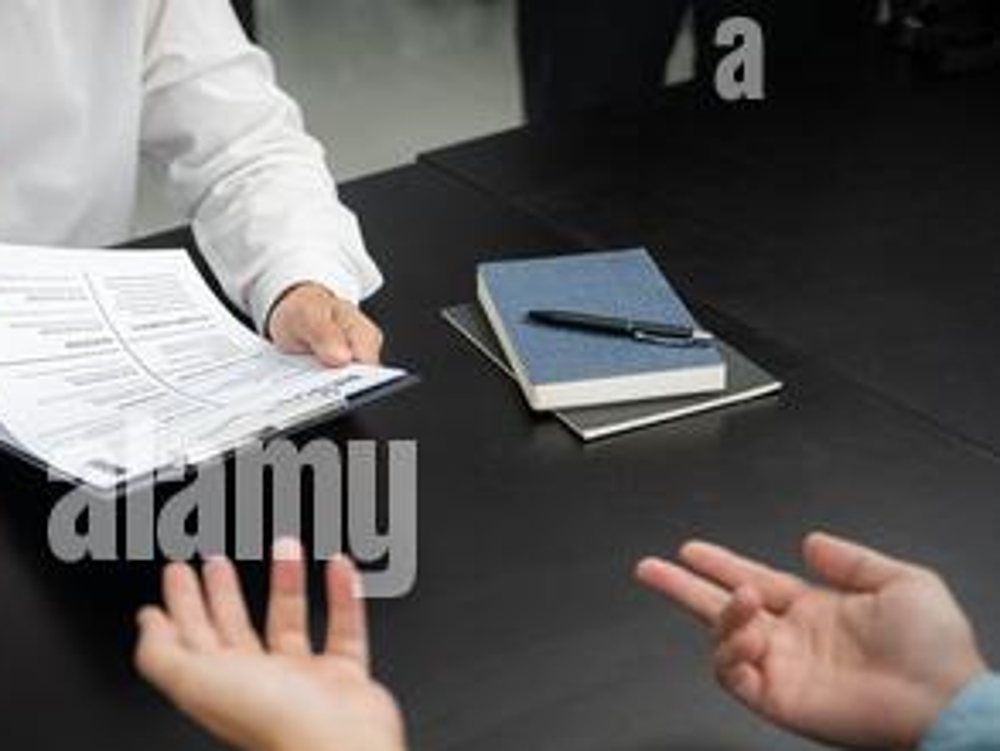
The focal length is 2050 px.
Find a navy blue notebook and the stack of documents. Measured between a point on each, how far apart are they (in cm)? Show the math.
Navy blue notebook: pixel (585, 349), depth ≈ 144.1 cm
Stack of documents: pixel (124, 363), depth ≈ 143.3 cm
Difference in the image plane ≈ 32.4 cm
Depth difference = 144.1 − 143.3 = 0.8 cm
Total distance = √(difference in the image plane² + depth difference²) = √(32.4² + 0.8²) = 32.4 cm
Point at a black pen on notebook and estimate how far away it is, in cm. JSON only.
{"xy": [622, 326], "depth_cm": 145.2}
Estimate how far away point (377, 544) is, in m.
1.302
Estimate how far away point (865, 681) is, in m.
1.142
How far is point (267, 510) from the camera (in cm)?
134.0
